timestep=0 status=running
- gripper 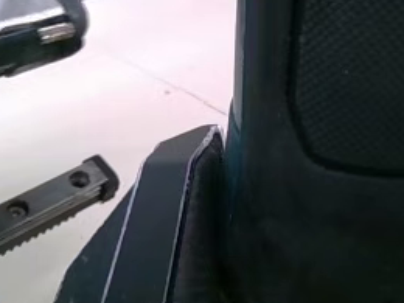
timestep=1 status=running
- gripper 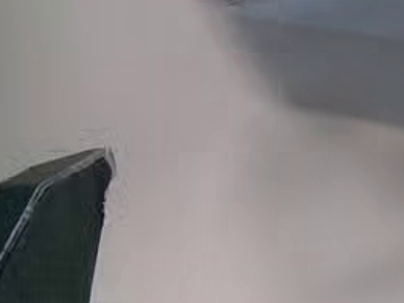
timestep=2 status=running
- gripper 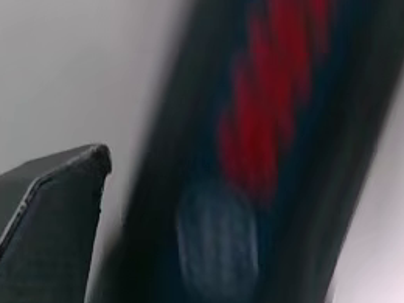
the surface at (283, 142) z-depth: 8 cm
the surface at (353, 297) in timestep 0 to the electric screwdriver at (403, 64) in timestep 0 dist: 3 cm
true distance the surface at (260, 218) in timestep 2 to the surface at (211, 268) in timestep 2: 1 cm
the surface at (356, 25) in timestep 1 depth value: 12 cm
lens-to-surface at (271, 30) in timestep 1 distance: 13 cm
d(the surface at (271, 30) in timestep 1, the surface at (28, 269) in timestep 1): 8 cm
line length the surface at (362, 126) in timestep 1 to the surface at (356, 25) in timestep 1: 5 cm
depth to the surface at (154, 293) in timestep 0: 6 cm
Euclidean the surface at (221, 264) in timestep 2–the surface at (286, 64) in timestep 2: 3 cm
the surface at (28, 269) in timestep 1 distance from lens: 7 cm
